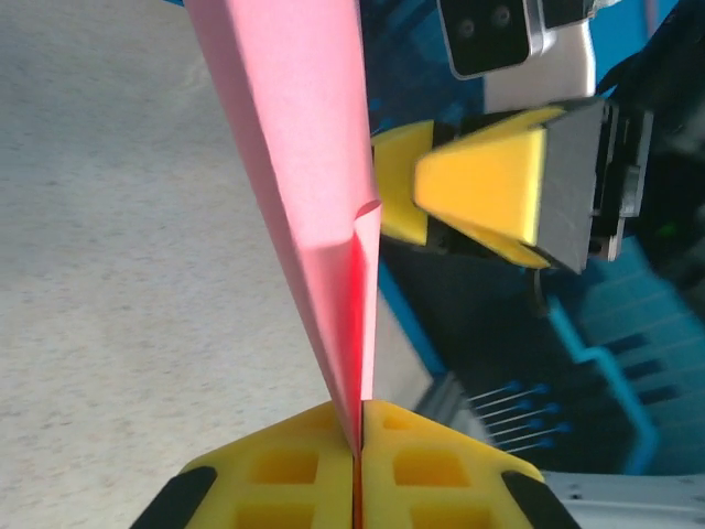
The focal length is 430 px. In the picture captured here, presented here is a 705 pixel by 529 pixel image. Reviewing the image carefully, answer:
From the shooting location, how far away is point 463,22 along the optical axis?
190mm

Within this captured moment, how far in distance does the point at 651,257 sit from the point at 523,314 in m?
0.465

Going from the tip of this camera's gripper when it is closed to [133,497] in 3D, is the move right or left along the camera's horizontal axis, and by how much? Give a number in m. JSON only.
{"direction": "left", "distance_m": 0.165}

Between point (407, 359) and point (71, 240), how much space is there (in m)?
0.477

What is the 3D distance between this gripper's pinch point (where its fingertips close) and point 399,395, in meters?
0.547

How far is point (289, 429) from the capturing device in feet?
0.243

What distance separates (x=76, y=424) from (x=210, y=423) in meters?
0.110

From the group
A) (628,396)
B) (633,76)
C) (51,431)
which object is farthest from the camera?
(628,396)

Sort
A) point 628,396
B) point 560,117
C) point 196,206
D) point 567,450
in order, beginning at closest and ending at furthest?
point 560,117
point 196,206
point 628,396
point 567,450

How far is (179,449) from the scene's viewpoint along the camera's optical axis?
0.357 m

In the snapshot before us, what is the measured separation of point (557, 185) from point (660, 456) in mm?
698

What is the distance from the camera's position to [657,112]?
20.4cm

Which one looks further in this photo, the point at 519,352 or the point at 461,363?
the point at 461,363

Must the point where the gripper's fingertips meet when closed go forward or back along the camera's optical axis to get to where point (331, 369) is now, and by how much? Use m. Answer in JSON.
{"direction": "back", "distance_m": 0.024}

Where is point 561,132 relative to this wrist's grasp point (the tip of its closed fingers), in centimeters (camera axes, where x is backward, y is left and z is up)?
(-3.8, -6.3, 7.5)

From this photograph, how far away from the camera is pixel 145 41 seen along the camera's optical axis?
55.3 cm

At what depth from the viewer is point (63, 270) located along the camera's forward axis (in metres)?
0.352

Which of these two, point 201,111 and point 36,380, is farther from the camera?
point 201,111

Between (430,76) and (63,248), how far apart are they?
55.0 centimetres

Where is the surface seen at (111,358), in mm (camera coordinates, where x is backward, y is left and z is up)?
(-349, 198, -78)

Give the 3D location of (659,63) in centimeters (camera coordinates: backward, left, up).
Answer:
(-20.2, -14.6, 9.5)

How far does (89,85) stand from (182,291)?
248 mm

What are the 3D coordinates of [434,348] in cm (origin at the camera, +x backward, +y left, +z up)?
(-76.7, -14.7, -15.2)

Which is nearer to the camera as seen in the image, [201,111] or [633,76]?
[633,76]

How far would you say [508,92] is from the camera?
7.62 inches

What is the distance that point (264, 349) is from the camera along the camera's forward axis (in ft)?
1.550

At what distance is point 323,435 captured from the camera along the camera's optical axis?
7.2 cm
